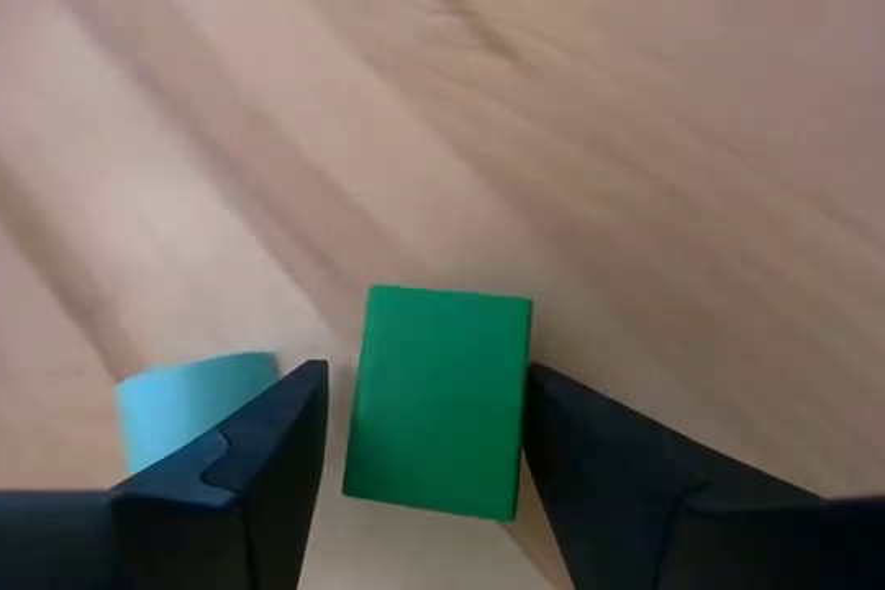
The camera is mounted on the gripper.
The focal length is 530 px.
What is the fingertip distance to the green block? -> 2.0 centimeters
